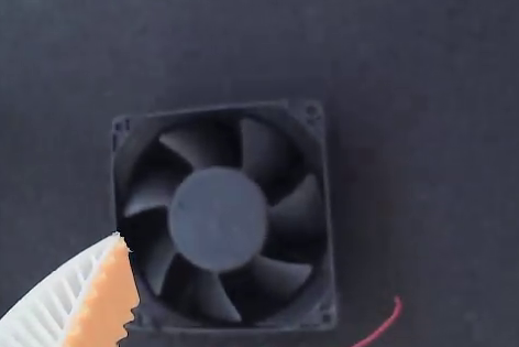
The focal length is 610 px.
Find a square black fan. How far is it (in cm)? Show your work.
Position in the image: (221, 215)
Endpoints: (215, 107), (230, 331)
Size in the image = √((230 - 215)² + (331 - 107)²) = 225 px
Real size ≈ 9.1 cm
Distance from the camera = focal length · real size / size in the image = 610 · 9.1 / 225 = 24.7 cm
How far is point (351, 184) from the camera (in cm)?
26.5
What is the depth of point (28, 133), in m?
0.274
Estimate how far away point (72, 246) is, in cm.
26.7
